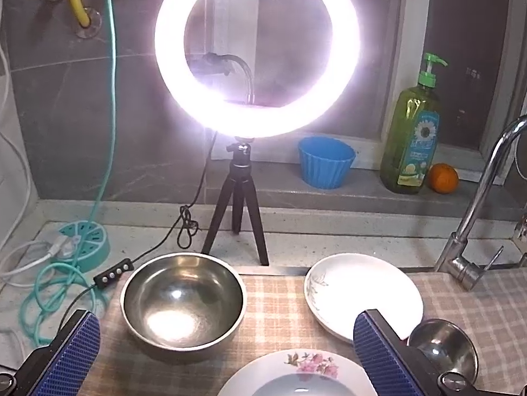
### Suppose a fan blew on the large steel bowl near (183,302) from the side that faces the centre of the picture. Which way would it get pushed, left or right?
left

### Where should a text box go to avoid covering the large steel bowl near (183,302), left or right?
right

